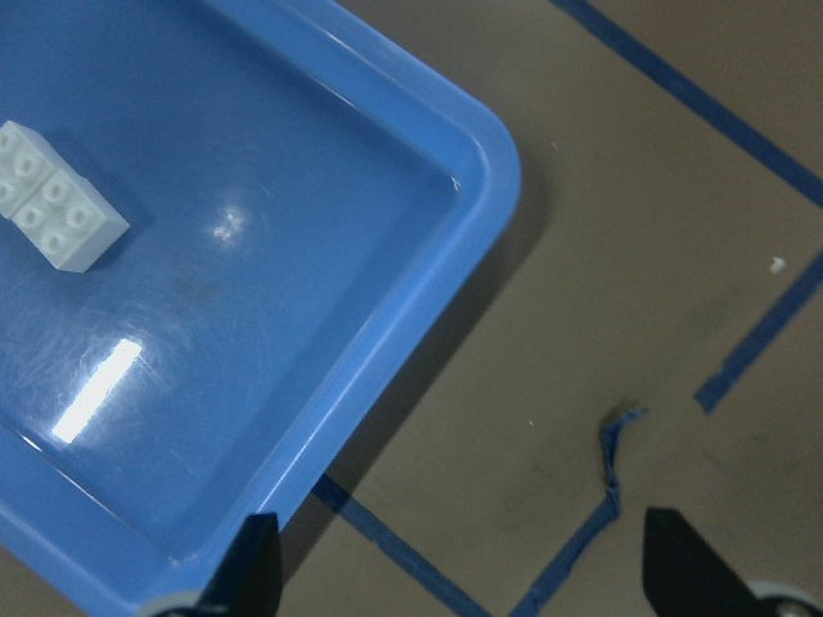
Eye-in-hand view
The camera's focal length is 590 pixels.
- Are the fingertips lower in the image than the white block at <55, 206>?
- yes
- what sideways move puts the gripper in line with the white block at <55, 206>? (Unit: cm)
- left: 16.9 centimeters
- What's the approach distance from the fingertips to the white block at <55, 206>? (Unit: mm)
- 108 millimeters
